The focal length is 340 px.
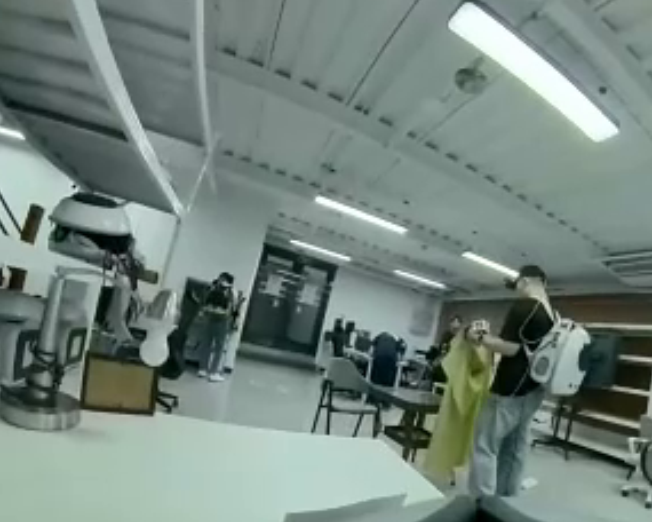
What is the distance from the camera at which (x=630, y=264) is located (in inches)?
130.71

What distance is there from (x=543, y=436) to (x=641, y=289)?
2.608 metres

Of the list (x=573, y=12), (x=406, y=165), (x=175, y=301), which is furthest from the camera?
(x=406, y=165)

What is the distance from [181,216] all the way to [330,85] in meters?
1.687

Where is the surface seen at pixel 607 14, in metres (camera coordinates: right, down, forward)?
(1.300, -1.418, 1.266)

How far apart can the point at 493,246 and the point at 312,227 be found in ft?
8.790

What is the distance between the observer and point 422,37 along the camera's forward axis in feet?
6.813

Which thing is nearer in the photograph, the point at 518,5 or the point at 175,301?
the point at 175,301

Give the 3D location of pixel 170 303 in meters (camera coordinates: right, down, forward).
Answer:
(-0.273, 0.066, 0.631)

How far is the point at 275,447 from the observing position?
676 mm

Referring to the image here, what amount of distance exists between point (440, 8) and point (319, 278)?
4.011 meters

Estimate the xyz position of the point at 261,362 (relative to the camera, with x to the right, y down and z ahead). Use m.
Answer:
(-0.980, 1.444, 5.169)

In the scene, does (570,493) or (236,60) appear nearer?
(570,493)

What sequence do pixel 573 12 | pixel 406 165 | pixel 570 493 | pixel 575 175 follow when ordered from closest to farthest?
pixel 573 12, pixel 570 493, pixel 575 175, pixel 406 165

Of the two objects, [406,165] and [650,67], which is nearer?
[650,67]

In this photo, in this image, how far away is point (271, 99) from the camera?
10.048ft

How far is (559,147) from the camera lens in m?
2.422

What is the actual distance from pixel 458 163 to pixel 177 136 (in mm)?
2417

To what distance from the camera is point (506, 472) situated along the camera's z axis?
166.0 cm

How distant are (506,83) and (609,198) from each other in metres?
1.759

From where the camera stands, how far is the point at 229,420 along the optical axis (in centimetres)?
313.5

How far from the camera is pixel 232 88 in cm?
335.6

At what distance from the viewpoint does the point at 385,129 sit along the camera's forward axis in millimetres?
3093
